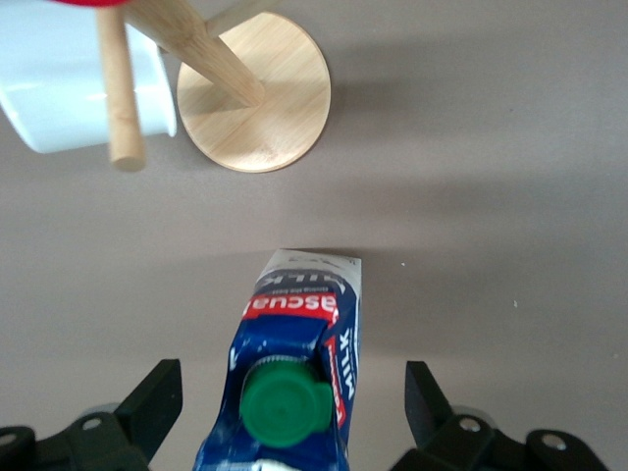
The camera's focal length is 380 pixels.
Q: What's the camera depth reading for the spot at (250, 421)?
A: About 14.1 cm
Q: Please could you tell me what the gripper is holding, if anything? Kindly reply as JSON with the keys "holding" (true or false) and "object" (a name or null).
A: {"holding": false, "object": null}
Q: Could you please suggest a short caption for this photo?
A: Milk carton between open gripper jaws
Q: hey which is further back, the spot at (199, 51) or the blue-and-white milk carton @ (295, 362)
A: The spot at (199, 51)
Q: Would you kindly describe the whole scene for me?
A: A blue and white milk carton with a green cap stands on a plain grey surface, between two black gripper jaws. Near the top left are a wooden stand with a round base and pegs, and a pale blue cup-like container. A bit of something red shows at the top edge.
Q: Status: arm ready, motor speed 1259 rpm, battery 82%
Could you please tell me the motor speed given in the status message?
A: The motor speed is 1259 rpm.
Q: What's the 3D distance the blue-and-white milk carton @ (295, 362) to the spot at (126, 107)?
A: About 10.5 cm
